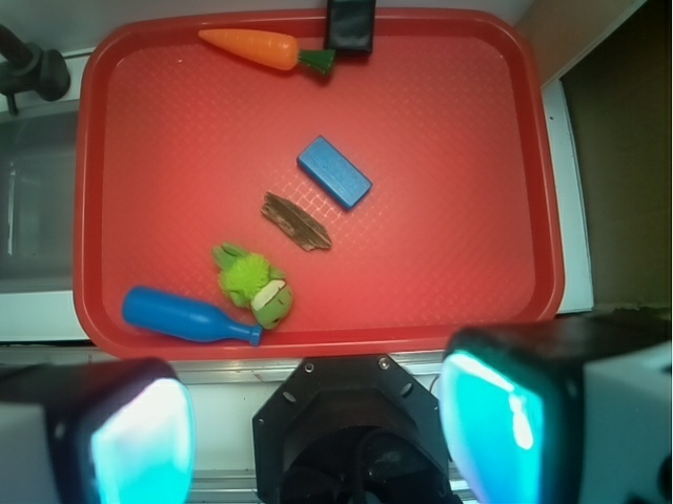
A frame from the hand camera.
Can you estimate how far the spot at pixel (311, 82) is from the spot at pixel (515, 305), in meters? They're about 0.258 m apart.
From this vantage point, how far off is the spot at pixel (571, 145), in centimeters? The camera is 30.2 cm from the spot at pixel (571, 145).
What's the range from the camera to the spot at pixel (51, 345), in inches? The camera is 11.4 in from the spot at pixel (51, 345).
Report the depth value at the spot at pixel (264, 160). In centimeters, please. Its depth is about 29.2 cm.
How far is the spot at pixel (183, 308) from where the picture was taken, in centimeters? Roughly 25.6 cm from the viewpoint.
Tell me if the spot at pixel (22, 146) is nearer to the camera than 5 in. Nope
